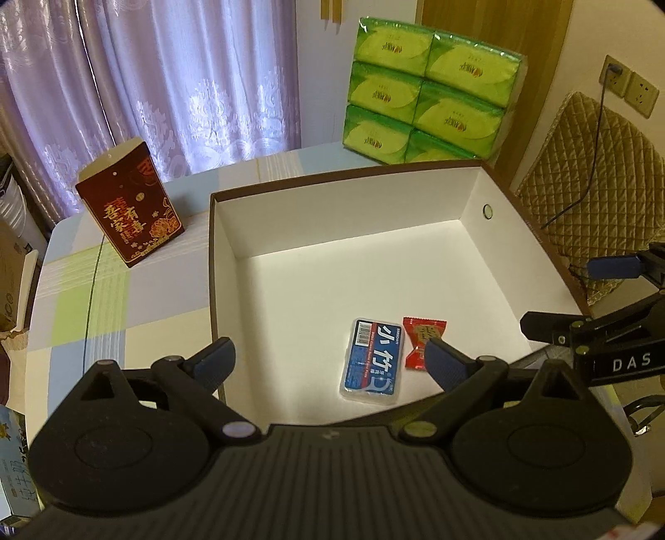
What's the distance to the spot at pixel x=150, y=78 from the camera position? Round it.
I'd say 89 centimeters.
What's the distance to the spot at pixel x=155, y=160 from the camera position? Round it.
I'd say 114 centimeters.
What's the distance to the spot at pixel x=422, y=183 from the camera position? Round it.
I'd say 37 centimeters.
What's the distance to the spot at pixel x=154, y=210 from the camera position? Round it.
I'd say 35 centimeters.
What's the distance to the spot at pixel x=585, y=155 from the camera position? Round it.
I'd say 55 centimeters.
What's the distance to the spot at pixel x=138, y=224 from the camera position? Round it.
I'd say 35 centimeters.
